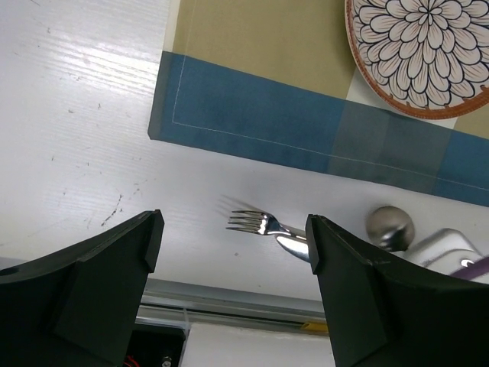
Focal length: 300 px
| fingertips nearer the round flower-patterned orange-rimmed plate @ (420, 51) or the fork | The fork. |
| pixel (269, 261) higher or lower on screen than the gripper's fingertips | Lower. |
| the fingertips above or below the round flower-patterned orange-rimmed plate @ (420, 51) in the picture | Below. |
